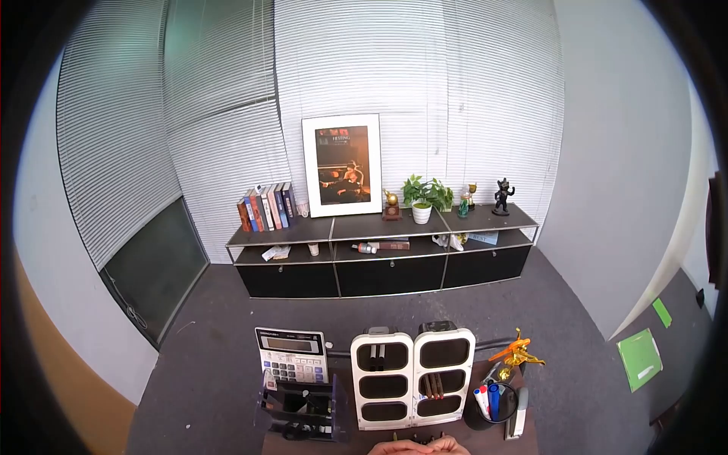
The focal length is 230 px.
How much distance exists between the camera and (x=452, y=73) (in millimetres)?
1200

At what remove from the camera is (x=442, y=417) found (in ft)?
1.094

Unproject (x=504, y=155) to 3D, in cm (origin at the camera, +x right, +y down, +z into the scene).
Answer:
(99.7, -54.8, 145.8)

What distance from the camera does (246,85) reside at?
3.850 feet

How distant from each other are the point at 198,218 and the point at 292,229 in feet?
3.451

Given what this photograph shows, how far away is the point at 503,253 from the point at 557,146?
3.488 ft

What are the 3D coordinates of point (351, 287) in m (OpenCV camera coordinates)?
(-0.160, 0.497, 1.981)

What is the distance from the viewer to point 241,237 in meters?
1.420

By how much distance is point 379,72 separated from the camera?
4.095ft

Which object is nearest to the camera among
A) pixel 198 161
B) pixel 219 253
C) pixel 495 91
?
pixel 495 91

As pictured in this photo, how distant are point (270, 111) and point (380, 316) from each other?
158.0cm

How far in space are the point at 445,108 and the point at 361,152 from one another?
0.645 meters

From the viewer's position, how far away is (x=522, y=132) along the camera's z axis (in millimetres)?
1376

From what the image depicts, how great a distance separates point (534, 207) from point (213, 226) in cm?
282.0

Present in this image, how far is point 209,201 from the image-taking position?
164.1 centimetres

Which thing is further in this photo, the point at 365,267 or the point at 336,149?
the point at 365,267

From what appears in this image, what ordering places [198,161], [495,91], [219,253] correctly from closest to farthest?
[495,91] < [198,161] < [219,253]

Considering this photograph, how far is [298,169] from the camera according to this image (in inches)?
59.91

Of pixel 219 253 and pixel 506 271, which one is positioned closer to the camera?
pixel 506 271

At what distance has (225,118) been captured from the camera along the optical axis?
1297 millimetres

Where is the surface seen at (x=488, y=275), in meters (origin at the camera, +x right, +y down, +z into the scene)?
(0.860, 0.329, 1.517)

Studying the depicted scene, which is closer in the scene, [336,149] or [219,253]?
[336,149]

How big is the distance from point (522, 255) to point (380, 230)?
1092 mm
